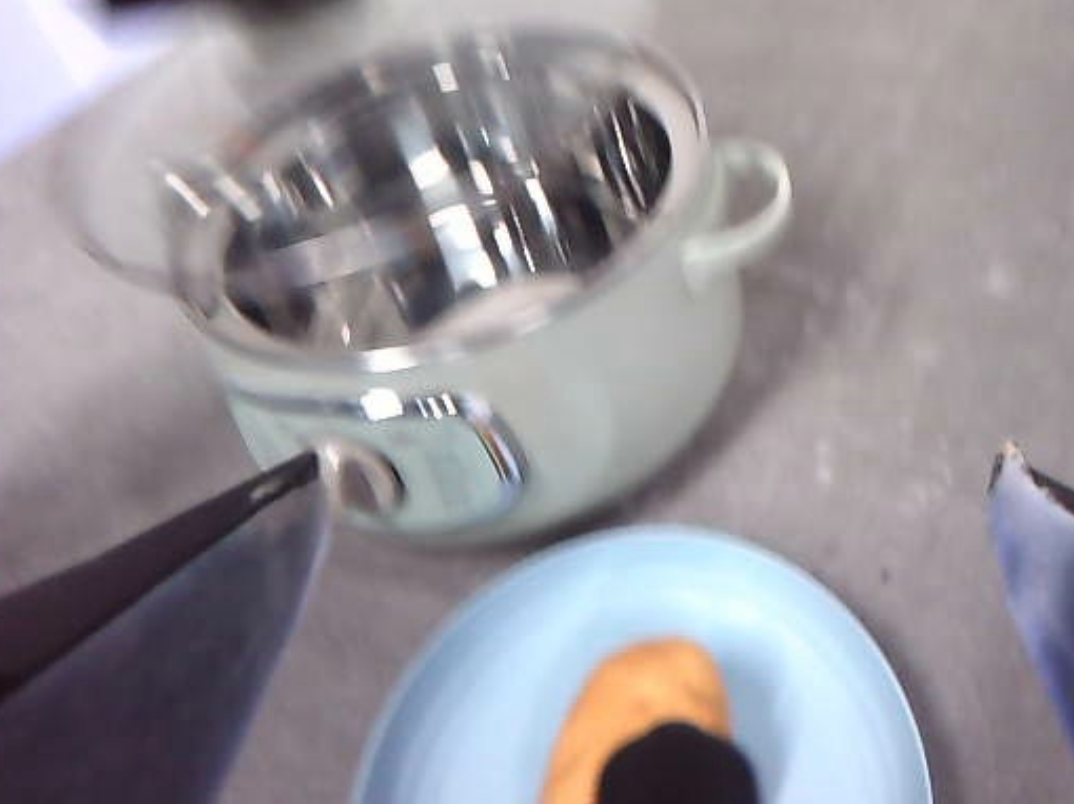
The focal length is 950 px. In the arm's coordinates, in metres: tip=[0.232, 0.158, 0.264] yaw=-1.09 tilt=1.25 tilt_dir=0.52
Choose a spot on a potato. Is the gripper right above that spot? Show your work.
Potato: at (634, 710)
Where the gripper would land: below the picture
Gap right in the picture ≈ -0.029 m
Gap up in the picture ≈ 0.065 m
Picture right, in the arm's axes = (cos(yaw), sin(yaw)) = (cos(-1.09), sin(-1.09)) = (0.462, -0.887)
Picture up, in the arm's axes = (-sin(yaw), cos(yaw)) = (0.887, 0.462)
Move = gap right × picture right + gap up × picture up = -0.029 × (0.462, -0.887) + 0.065 × (0.887, 0.462) = (0.044, 0.056) m
New position = tip + move = (0.232, 0.158) + (0.044, 0.056) = (0.276, 0.214) m
Distance to move = √(0.044² + 0.056²) = 0.071 m
Lined up (within 0.02 m)? 0.071 ≥ 0.02, so no
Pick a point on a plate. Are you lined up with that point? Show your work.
Plate: at (813, 638)
Where the gripper would land: below the picture
Gap right in the picture ≈ 0.035 m
Gap up in the picture ≈ 0.112 m
Picture right, in the arm's axes = (cos(yaw), sin(yaw)) = (cos(-1.09), sin(-1.09)) = (0.462, -0.887)
Picture up, in the arm's axes = (-sin(yaw), cos(yaw)) = (0.887, 0.462)
Move = gap right × picture right + gap up × picture up = 0.035 × (0.462, -0.887) + 0.112 × (0.887, 0.462) = (0.116, 0.021) m
New position = tip + move = (0.232, 0.158) + (0.116, 0.021) = (0.348, 0.179) m
Distance to move = √(0.116² + 0.021²) = 0.118 m
Lined up (within 0.02 m)? 0.118 ≥ 0.02, so no
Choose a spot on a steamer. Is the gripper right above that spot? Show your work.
Steamer: at (500, 365)
Where the gripper would land: below the picture
Gap right in the picture ≈ -0.072 m
Gap up in the picture ≈ 0.162 m
Picture right, in the arm's axes = (cos(yaw), sin(yaw)) = (cos(-1.09), sin(-1.09)) = (0.462, -0.887)
Picture up, in the arm's axes = (-sin(yaw), cos(yaw)) = (0.887, 0.462)
Move = gap right × picture right + gap up × picture up = -0.072 × (0.462, -0.887) + 0.162 × (0.887, 0.462) = (0.110, 0.139) m
New position = tip + move = (0.232, 0.158) + (0.110, 0.139) = (0.342, 0.297) m
Distance to move = √(0.110² + 0.139²) = 0.177 m
Lined up (within 0.02 m)? 0.177 ≥ 0.02, so no
